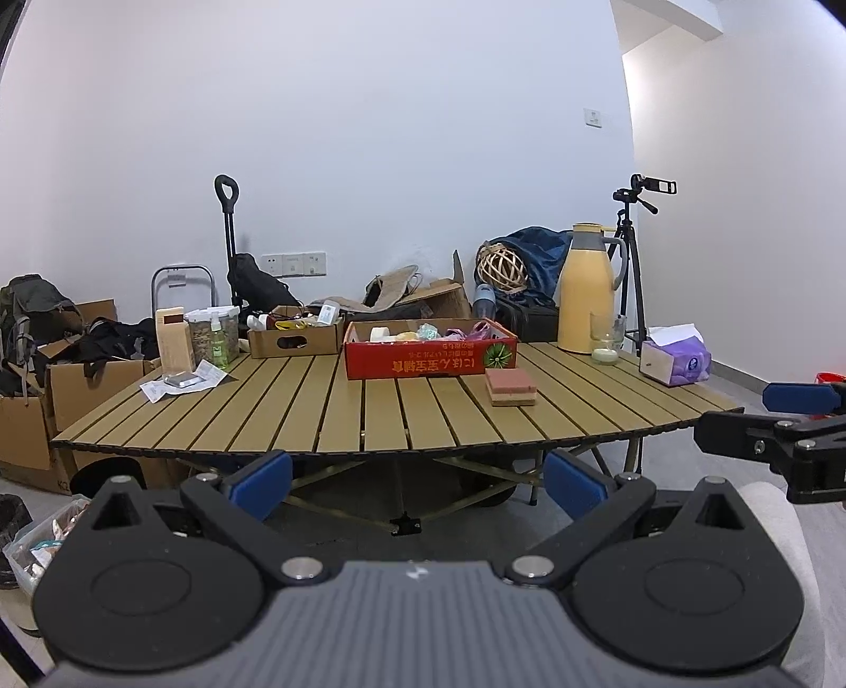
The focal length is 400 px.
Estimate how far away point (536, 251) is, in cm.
133.7
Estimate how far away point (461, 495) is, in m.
0.633
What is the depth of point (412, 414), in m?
0.571
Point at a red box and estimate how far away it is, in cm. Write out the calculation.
Pixel: (368, 359)
Endpoints: (345, 350), (516, 344)
Apparent span = √((516 - 345)² + (350 - 344)²) = 171 px
Physical span ≈ 31.9 cm
Distance = focal length × physical span / apparent span = 400 × 31.9 / 171 = 74.6 cm
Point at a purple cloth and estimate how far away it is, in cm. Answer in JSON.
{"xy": [691, 359], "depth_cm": 62.7}
